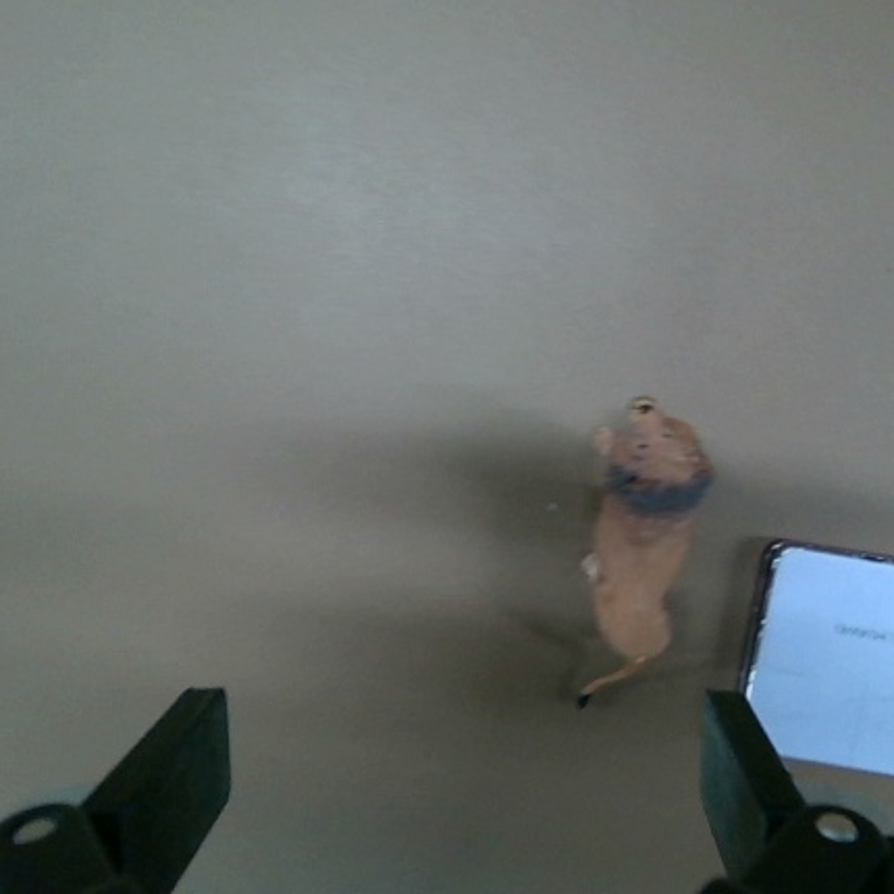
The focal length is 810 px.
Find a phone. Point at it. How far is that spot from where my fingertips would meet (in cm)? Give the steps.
Where the fingertips would meet: pixel (467, 708), depth: about 16.4 cm
Phone: pixel (851, 639), depth: about 30.8 cm
Forward = object depth - fingertip depth = 30.8 - 16.4 = 14.4 cm
Right of the fingertips: about 13.9 cm
Down from the fingertips: about 2.8 cm
Straight-line distance = sqrt(forward^2 + right^2 + down^2) = sqrt(14.4^2 + 13.9^2 + 2.8^2) = 20.2 cm
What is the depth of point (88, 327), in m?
0.308
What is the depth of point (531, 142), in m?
0.303
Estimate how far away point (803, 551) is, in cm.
30.8
